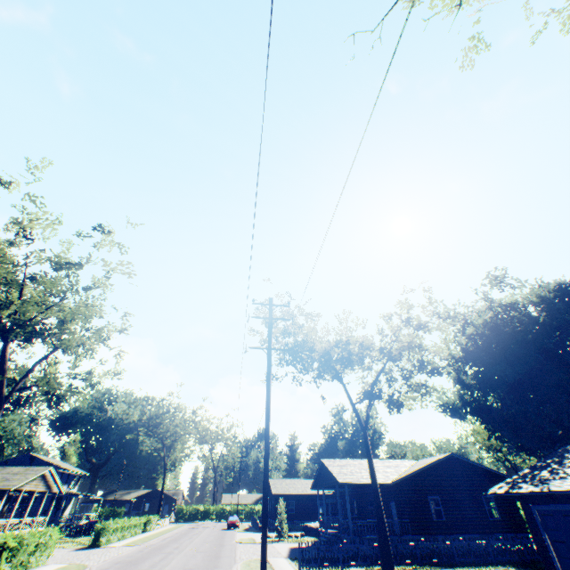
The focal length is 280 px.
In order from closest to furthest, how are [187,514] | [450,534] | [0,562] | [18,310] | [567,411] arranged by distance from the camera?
[0,562] < [18,310] < [450,534] < [567,411] < [187,514]

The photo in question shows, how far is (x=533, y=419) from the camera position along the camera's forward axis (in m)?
31.0

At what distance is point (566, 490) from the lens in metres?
11.1

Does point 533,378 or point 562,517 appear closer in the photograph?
point 562,517

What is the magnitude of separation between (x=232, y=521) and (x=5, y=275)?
4774 cm

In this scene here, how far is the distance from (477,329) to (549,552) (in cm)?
2941

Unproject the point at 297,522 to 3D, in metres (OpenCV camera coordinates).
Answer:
(1.86, 36.80, 44.19)

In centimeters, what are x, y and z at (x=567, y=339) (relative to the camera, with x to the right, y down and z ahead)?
(3243, 628, 3269)

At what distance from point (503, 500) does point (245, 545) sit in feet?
76.9

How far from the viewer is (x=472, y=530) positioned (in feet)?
75.6

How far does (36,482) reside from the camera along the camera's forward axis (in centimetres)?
3159

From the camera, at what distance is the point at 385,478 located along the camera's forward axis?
24438 millimetres

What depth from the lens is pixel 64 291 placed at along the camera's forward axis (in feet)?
70.5

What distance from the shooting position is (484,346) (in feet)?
120

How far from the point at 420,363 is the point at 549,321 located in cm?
2574

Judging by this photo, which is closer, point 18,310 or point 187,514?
point 18,310

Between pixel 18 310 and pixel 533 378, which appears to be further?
pixel 533 378

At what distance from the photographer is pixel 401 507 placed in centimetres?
2406

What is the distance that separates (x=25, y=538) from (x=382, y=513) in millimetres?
20896

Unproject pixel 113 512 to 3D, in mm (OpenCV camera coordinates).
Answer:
(-39553, 52497, 65750)

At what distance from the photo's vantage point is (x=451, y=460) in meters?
26.0

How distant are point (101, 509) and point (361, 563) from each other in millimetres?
76242

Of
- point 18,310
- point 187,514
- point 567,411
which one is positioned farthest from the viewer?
point 187,514
